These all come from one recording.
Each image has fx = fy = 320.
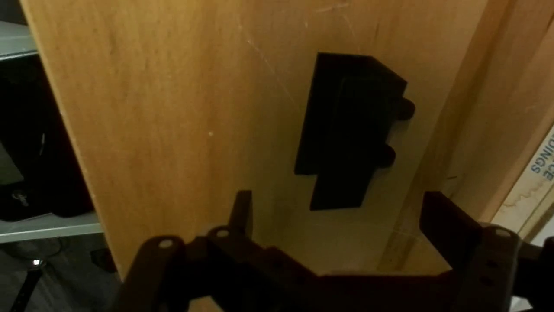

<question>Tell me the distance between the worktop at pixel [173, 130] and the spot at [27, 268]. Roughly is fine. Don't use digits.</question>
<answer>One hundred seventy-five centimetres</answer>
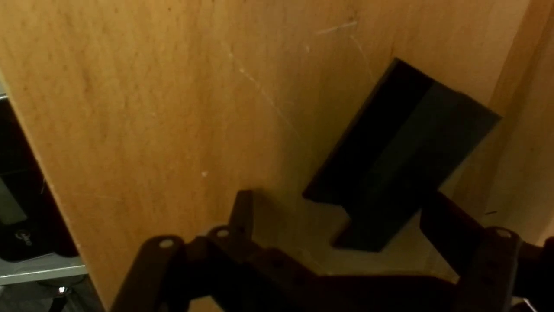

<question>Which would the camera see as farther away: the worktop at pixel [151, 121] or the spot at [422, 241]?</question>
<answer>The spot at [422, 241]</answer>
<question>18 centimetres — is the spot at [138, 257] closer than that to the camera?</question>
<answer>Yes</answer>
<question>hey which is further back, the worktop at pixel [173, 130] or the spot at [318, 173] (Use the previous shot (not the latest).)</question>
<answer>The spot at [318, 173]</answer>
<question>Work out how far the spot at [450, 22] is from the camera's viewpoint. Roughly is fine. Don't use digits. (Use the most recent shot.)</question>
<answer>Thirteen centimetres</answer>
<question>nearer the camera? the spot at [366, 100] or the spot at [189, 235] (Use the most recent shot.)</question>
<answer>The spot at [366, 100]</answer>
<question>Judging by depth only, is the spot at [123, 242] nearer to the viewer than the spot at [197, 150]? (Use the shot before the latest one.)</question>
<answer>No</answer>
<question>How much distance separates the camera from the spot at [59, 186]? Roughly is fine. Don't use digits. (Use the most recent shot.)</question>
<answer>Fourteen centimetres</answer>
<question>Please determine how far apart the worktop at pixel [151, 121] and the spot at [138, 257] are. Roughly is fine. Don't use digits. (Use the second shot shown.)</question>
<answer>Six centimetres</answer>
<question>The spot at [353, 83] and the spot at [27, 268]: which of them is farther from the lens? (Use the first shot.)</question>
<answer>The spot at [27, 268]</answer>
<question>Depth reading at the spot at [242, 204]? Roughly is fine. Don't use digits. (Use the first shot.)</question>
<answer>Fourteen centimetres</answer>
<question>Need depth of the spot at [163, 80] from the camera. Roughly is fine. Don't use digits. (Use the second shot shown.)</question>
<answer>Thirteen centimetres</answer>
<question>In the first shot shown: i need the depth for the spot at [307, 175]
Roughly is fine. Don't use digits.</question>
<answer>Twenty centimetres</answer>
